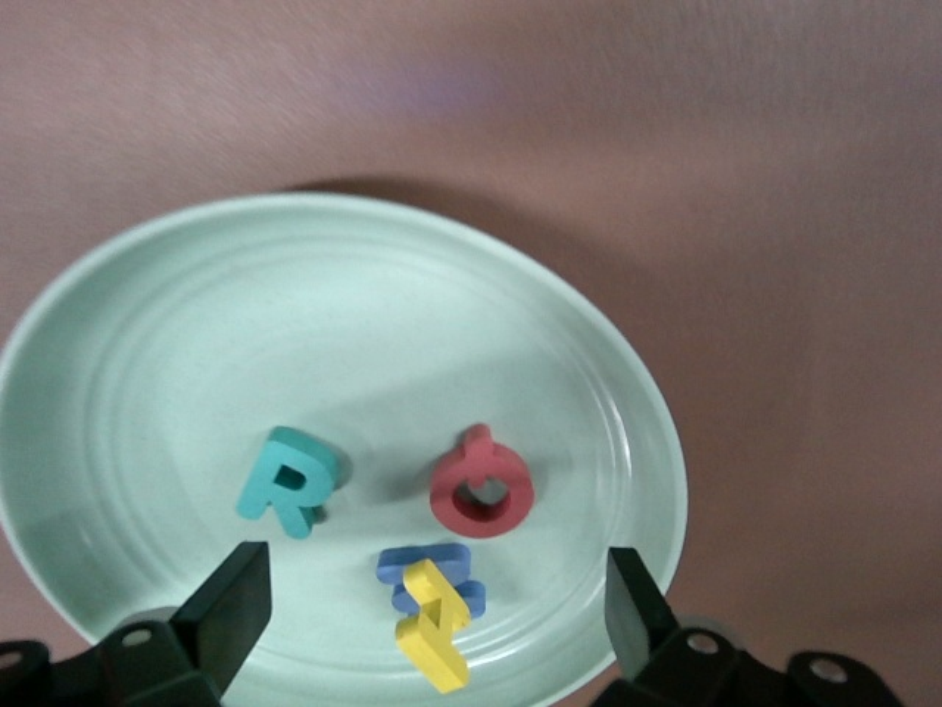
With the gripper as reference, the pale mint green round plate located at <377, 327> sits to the left.
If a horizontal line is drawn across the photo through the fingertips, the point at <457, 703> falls below it.
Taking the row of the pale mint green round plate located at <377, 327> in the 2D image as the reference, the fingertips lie below it.
